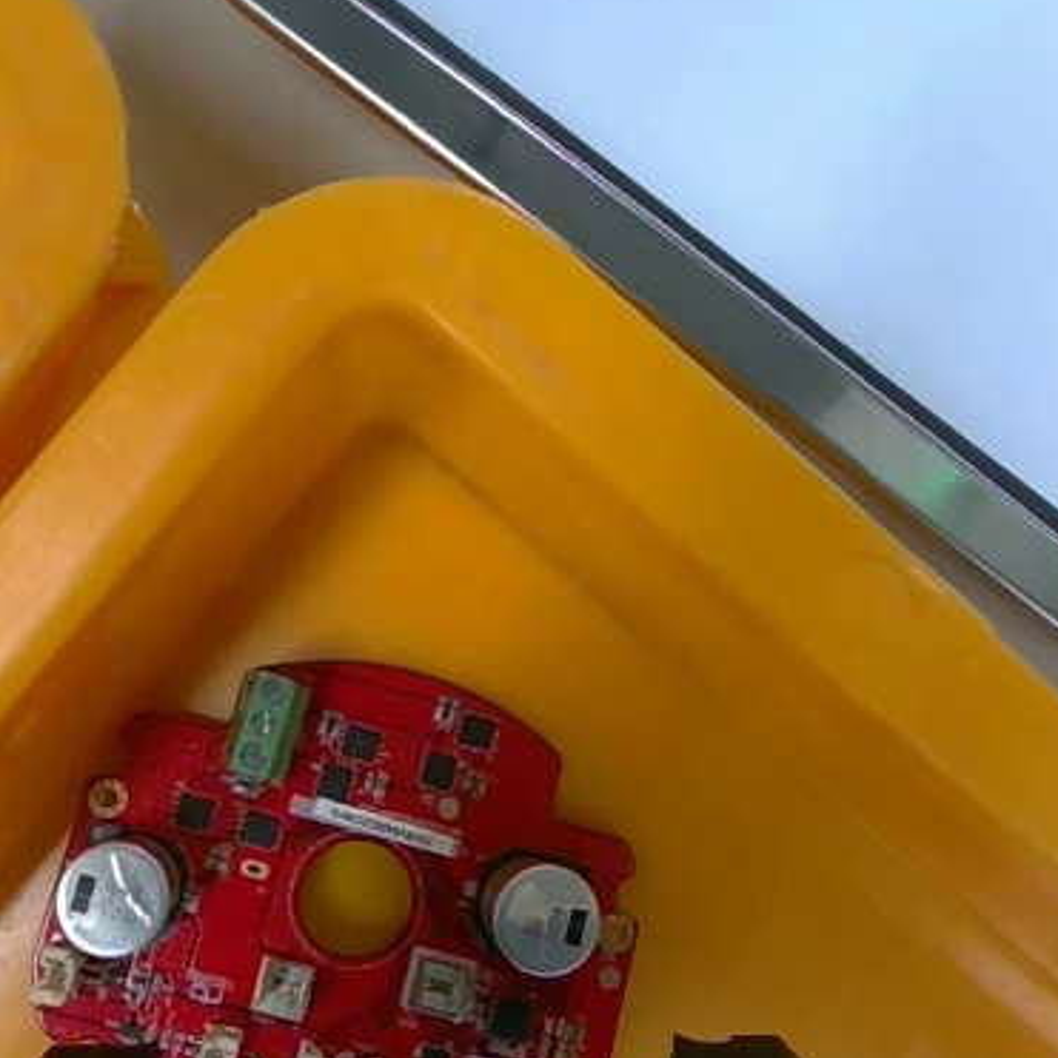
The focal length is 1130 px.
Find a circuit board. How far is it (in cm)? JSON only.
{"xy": [343, 988], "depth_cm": 17.5}
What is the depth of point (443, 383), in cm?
13.9
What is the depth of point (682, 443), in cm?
12.3
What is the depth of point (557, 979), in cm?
17.8
